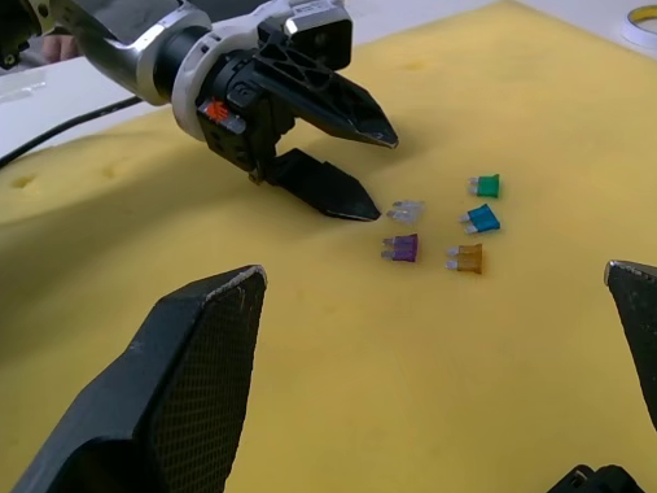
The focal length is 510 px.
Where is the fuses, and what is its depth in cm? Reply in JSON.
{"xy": [465, 258], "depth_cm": 26.8}
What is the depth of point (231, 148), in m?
0.281
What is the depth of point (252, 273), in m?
0.097
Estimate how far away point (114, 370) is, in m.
0.063
